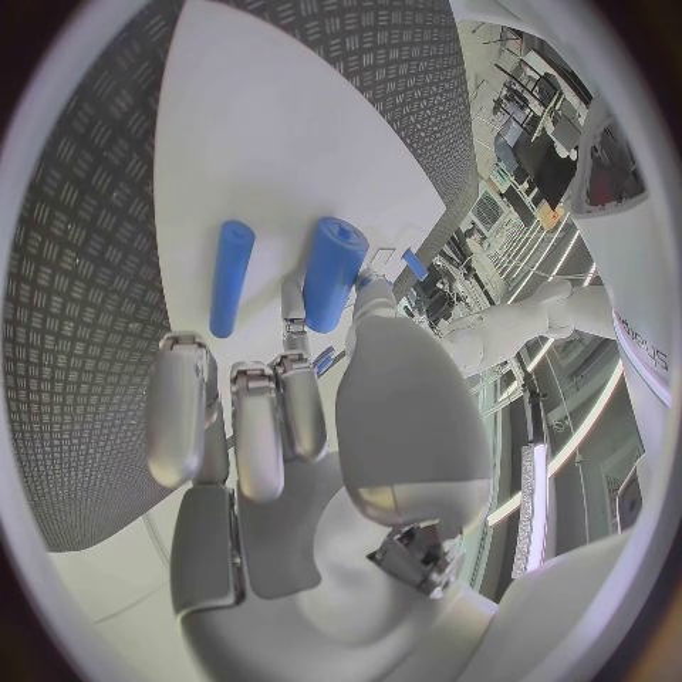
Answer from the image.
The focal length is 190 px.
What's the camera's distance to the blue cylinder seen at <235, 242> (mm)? About 64mm
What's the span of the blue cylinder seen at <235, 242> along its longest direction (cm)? About 4.8cm
